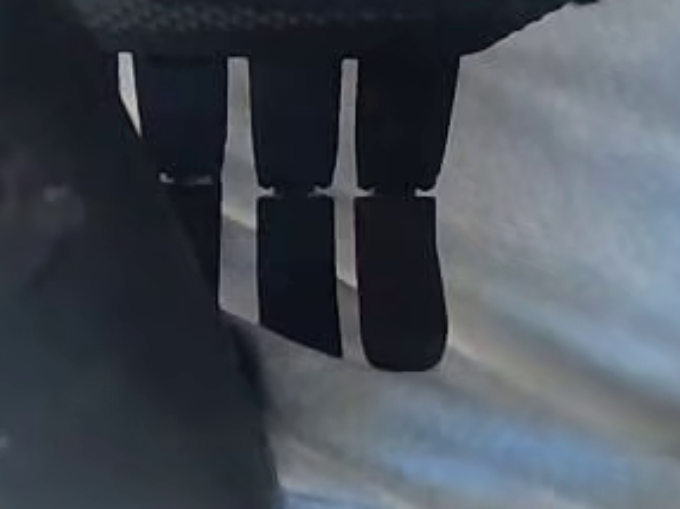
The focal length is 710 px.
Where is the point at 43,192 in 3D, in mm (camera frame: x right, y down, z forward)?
(-23, -5, 53)

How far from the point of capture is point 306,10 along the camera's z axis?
2.53 inches

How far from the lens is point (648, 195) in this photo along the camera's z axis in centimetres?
14.3

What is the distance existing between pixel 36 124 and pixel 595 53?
12.2 cm

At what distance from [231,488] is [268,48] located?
0.160 ft

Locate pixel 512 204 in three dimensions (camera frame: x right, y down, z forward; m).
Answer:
(0.035, -0.010, 0.153)

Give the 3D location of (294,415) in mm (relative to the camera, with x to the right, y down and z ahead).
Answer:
(-6, 21, 94)

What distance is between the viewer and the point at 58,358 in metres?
0.06

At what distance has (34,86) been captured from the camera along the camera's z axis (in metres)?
0.05

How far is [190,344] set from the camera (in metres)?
0.07

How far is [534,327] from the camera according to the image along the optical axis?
0.15 m

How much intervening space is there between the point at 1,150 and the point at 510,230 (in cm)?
11.9

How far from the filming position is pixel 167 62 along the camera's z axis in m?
0.10

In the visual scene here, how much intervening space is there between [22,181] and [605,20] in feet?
0.41

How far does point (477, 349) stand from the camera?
0.507 feet

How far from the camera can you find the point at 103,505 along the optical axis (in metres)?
0.07
